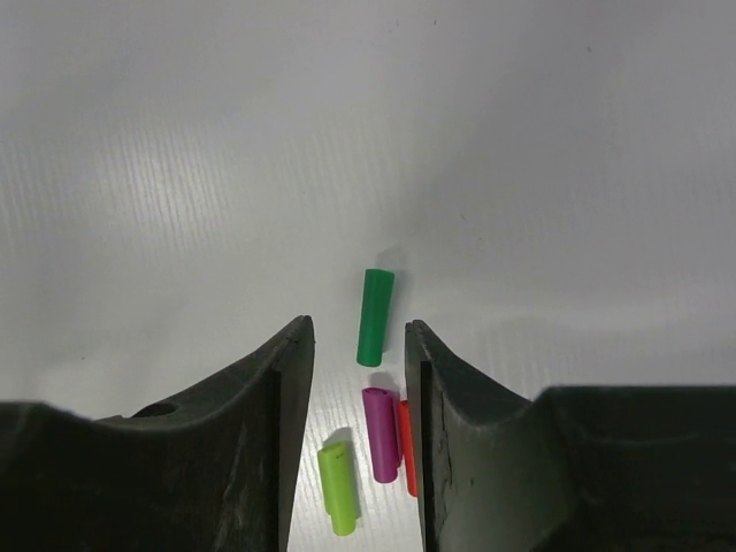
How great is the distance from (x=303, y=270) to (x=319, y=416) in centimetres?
6.8

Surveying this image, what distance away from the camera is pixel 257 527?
84mm

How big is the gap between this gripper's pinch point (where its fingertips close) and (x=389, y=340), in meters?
0.052

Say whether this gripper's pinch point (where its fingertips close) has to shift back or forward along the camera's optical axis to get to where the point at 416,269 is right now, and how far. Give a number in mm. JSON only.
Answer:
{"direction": "forward", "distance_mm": 44}

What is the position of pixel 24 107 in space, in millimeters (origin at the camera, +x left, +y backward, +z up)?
(174, -221, 82)

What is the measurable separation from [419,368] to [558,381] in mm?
110

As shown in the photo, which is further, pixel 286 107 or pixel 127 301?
pixel 127 301

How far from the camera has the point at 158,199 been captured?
0.700 ft

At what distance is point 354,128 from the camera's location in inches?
7.57

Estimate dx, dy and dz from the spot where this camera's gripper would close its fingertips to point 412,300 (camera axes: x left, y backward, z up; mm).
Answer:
(-18, -46, 5)

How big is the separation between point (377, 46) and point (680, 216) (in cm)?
13.8

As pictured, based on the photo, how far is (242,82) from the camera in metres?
0.199

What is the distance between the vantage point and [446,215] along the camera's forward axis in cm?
18.9

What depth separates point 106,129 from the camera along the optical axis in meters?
0.214

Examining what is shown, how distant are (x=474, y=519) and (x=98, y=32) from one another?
254 millimetres

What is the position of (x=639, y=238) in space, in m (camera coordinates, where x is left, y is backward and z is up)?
(-0.103, -0.176, 0.013)

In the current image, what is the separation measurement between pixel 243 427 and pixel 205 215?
15.5 centimetres

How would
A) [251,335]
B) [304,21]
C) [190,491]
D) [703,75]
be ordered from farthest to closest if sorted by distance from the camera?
[251,335] → [304,21] → [703,75] → [190,491]

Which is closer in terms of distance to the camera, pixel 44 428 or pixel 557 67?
pixel 44 428

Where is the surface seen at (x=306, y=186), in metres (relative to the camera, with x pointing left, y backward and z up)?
(0.031, -0.199, 0.038)

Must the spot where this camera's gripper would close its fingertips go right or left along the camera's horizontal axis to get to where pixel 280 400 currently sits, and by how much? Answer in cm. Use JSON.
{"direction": "left", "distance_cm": 1.9}

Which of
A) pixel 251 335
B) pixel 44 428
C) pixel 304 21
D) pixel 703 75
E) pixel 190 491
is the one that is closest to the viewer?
pixel 44 428

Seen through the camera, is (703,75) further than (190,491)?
Yes

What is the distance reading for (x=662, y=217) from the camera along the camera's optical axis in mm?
174

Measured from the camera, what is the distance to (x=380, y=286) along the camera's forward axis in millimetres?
188

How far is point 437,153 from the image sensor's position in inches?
7.37

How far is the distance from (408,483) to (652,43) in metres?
0.203
